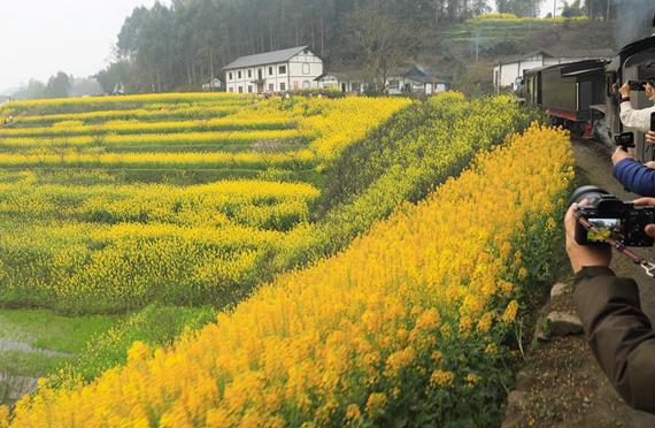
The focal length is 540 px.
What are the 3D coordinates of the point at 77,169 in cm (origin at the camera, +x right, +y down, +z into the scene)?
(-1139, -203, 2383)

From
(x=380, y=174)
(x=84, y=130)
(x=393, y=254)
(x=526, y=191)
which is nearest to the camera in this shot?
(x=393, y=254)

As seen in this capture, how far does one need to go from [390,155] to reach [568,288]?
11161 millimetres

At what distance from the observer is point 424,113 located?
2082 cm

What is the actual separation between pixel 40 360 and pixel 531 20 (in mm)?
67630

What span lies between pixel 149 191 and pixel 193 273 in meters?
7.18

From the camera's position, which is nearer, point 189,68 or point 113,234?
point 113,234

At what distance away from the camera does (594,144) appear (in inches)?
623

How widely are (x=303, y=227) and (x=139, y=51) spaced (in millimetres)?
54996

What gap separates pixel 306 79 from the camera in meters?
48.4

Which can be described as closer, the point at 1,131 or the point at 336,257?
the point at 336,257

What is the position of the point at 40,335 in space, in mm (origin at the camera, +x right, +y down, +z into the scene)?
(-6338, 2677, 11338)

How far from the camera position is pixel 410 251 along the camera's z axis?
5.09 meters

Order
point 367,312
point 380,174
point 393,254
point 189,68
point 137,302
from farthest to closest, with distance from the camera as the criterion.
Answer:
point 189,68 → point 380,174 → point 137,302 → point 393,254 → point 367,312

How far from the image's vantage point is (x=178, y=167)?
71.8ft

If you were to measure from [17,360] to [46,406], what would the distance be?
7985 mm

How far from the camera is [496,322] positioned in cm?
499

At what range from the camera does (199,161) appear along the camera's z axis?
21776 millimetres

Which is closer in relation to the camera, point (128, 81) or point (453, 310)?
point (453, 310)

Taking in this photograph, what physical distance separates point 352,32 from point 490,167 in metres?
50.7

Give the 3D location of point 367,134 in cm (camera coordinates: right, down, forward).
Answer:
(150, -313, 2188)

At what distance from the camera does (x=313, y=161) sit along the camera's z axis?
790 inches

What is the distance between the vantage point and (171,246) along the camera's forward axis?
1418 centimetres
